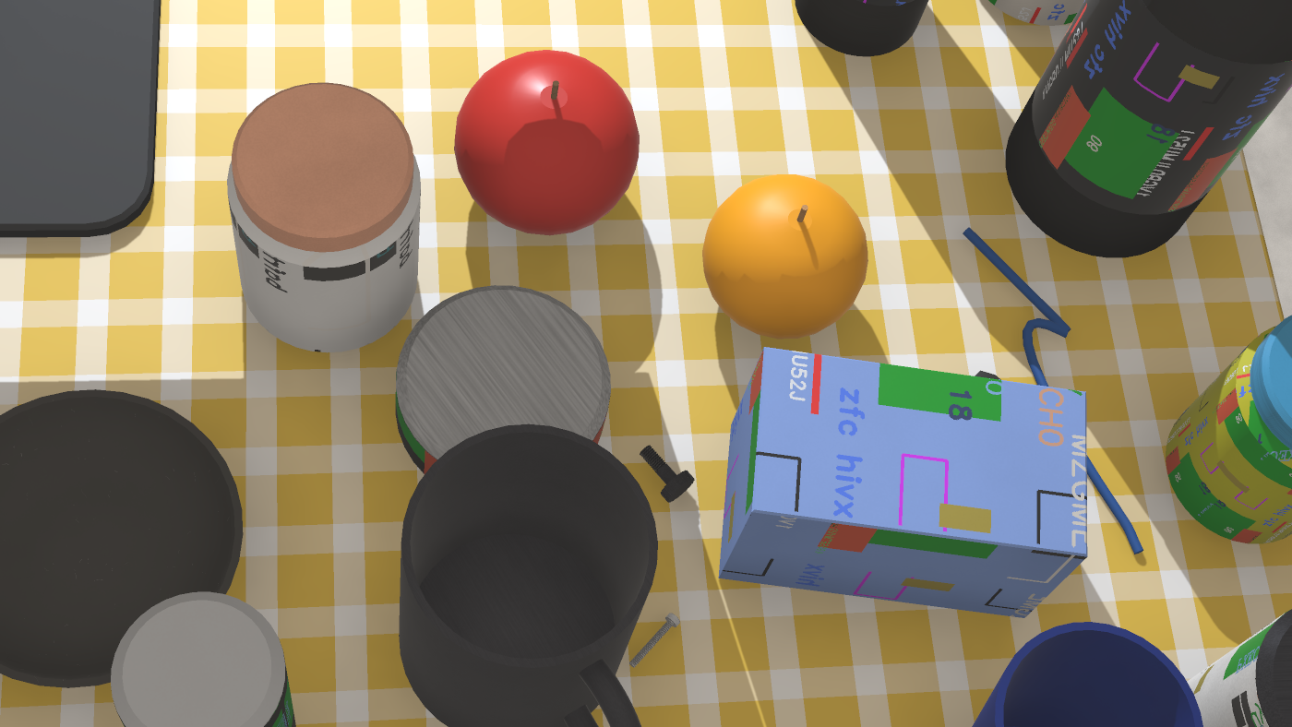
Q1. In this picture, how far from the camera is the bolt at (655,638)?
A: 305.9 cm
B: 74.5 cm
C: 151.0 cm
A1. B

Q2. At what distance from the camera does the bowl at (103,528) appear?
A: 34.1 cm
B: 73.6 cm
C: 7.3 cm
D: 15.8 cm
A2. B

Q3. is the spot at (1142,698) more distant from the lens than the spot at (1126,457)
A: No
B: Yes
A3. A

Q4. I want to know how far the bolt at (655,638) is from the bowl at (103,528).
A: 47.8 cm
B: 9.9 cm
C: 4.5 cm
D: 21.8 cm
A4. D

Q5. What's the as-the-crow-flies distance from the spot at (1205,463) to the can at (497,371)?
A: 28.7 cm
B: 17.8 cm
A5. A

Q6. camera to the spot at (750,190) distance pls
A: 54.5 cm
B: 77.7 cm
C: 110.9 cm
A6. B

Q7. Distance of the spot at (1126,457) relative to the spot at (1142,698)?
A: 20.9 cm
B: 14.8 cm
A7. B

